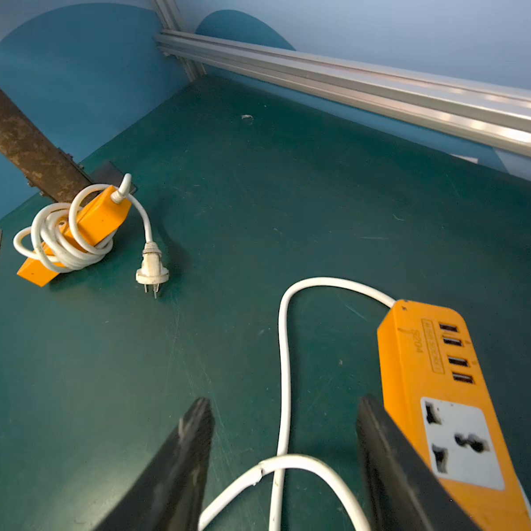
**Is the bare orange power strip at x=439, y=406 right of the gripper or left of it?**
Right

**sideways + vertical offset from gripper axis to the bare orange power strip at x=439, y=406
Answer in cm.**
Right: 8.0 cm, down: 4.5 cm

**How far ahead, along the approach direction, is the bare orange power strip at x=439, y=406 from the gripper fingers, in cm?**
Approx. 4.0 cm

